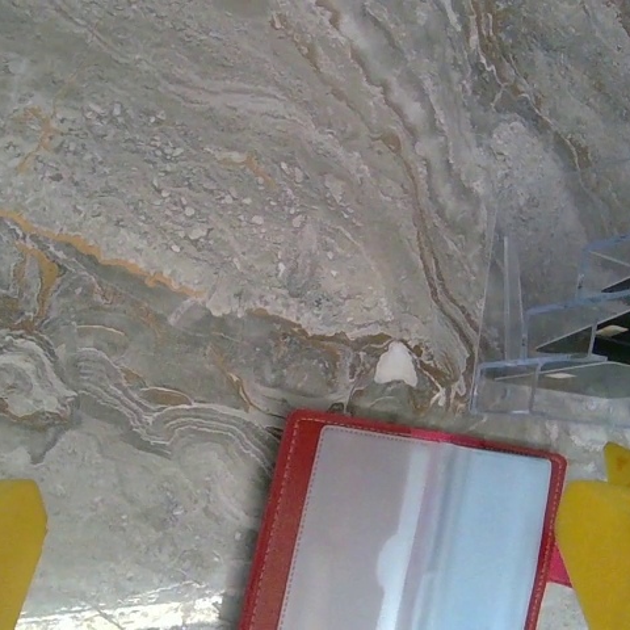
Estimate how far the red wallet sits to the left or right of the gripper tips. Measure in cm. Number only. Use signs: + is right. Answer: 4.1
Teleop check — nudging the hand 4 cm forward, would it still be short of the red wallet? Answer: Yep
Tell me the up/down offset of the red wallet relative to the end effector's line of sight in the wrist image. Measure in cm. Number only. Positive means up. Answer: -9.5
